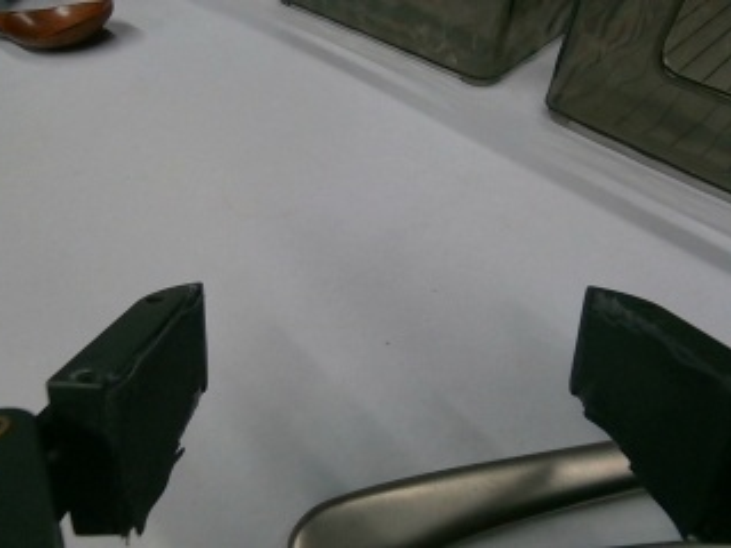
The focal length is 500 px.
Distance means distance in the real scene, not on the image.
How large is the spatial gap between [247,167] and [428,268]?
0.276ft

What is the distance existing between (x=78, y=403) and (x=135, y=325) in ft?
0.06

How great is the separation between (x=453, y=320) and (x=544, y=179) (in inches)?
2.81

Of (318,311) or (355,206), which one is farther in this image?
(355,206)

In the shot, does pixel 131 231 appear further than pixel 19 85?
No

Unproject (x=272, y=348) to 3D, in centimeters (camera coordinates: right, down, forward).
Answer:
(-2.7, 2.1, 14.2)

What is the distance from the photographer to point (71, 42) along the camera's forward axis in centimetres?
25.2

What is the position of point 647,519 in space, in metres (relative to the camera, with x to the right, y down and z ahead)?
(0.063, 0.055, 0.113)

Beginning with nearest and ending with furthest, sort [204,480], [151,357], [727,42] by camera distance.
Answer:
[151,357] → [204,480] → [727,42]

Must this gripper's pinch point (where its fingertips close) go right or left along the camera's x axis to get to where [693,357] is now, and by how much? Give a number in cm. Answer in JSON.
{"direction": "right", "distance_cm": 4.2}

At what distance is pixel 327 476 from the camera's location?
119 millimetres

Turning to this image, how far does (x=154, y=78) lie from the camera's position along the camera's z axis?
0.24 metres

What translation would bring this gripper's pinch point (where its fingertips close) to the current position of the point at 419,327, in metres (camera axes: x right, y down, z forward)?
(0.012, 0.009, 0.032)

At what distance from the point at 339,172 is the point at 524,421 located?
0.360 feet

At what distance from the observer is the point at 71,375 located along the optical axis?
2.39 inches

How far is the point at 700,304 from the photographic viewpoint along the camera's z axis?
0.15 metres

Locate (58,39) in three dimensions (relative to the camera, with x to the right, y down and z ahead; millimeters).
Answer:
(-160, -122, 249)

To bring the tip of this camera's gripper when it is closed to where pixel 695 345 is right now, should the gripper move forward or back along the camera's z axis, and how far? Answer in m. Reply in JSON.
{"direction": "back", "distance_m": 0.040}

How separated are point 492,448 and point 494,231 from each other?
2.87 inches

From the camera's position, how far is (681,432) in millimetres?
71

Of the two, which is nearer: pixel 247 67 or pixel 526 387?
pixel 526 387

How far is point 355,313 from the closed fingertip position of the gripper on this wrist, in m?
0.04

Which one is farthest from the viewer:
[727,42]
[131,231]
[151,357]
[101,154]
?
[727,42]

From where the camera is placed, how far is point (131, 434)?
0.06 meters

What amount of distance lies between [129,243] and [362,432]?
0.11 metres

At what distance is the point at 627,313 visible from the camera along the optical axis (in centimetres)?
8.3

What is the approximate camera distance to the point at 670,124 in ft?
0.56
